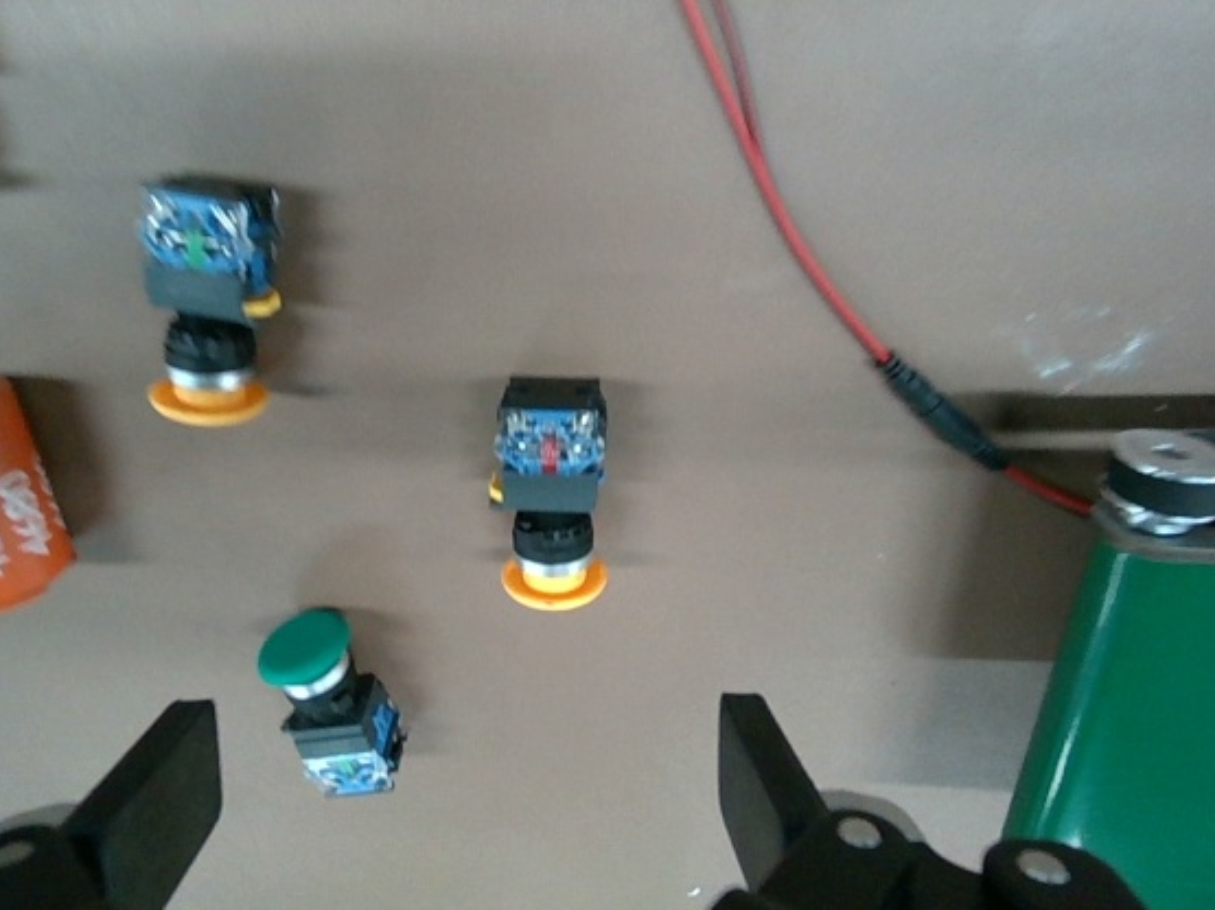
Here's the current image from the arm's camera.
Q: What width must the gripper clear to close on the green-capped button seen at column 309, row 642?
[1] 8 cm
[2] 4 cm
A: 2
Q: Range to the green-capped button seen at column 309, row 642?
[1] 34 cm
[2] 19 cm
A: 1
